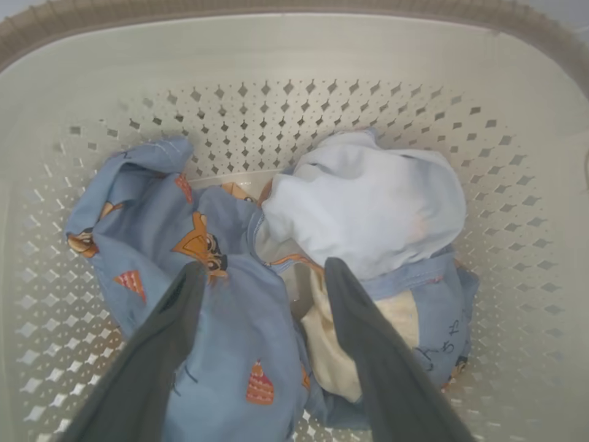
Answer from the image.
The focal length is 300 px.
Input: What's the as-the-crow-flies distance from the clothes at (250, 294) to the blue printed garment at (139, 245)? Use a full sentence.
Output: The clothes at (250, 294) and the blue printed garment at (139, 245) sit about 6.2 cm from each other.
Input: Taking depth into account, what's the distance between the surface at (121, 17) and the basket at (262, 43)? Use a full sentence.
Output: Taking depth into account, the surface at (121, 17) and the basket at (262, 43) are 5.6 cm apart.
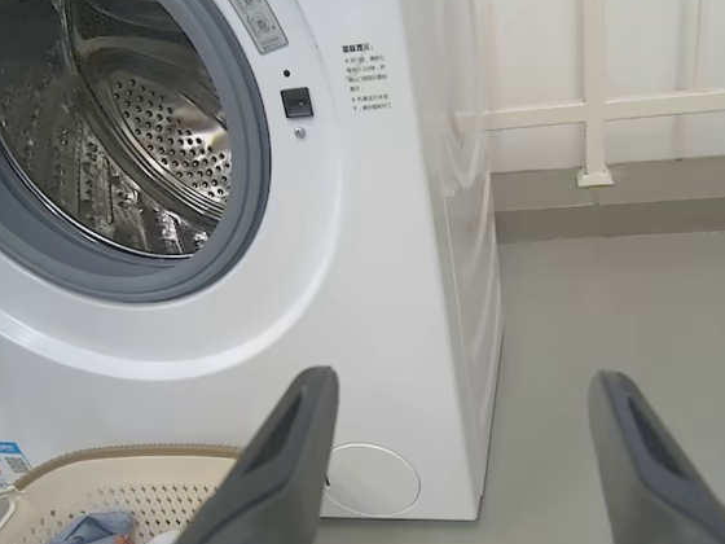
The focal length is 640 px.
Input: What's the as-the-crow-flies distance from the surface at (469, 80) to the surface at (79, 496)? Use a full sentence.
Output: The surface at (469, 80) and the surface at (79, 496) sit about 60.4 cm from each other.
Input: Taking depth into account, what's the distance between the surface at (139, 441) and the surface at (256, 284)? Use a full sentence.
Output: Taking depth into account, the surface at (139, 441) and the surface at (256, 284) are 24.4 cm apart.
